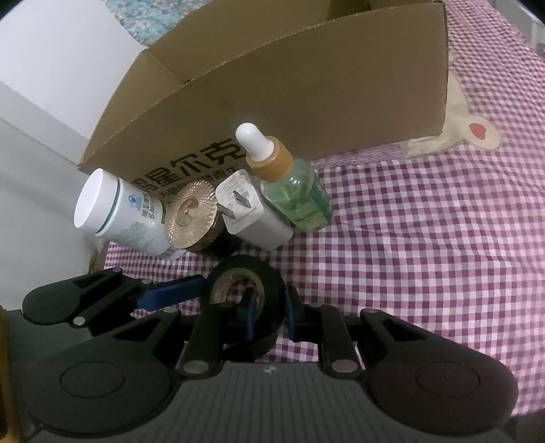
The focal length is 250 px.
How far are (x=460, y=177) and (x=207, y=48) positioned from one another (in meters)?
0.333

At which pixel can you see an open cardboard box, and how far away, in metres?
(290, 85), 0.125 metres

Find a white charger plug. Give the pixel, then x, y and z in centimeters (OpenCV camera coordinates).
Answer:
(254, 215), at (-1.0, -1.0, 15.0)

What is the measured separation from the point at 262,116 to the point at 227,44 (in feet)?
0.723

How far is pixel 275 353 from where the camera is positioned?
0.163 m

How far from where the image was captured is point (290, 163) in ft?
0.401

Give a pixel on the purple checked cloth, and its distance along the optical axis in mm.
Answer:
(426, 239), 138 mm

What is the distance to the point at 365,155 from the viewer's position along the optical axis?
17.6 centimetres

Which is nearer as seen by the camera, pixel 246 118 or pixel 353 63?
pixel 353 63

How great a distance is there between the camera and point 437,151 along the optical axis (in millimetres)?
150

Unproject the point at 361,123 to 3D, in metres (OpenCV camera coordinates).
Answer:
(0.061, -0.073, 0.151)

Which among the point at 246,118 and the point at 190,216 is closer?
the point at 246,118

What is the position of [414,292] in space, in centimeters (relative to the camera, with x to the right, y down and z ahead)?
(8.6, 3.6, 13.3)

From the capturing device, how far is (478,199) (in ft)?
0.416

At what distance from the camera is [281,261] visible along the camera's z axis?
181mm

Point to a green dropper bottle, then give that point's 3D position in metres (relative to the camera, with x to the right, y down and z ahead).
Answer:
(290,184), at (0.010, -0.025, 0.128)

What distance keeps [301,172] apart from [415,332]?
92 millimetres

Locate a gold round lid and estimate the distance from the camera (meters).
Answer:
[192, 216], 0.179 meters

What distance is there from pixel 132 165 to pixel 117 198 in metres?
0.047

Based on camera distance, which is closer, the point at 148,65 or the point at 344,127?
the point at 344,127

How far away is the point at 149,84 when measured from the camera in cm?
27.1

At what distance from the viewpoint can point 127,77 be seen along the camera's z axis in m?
0.238

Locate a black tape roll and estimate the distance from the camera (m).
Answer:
[274, 284], 0.149 m
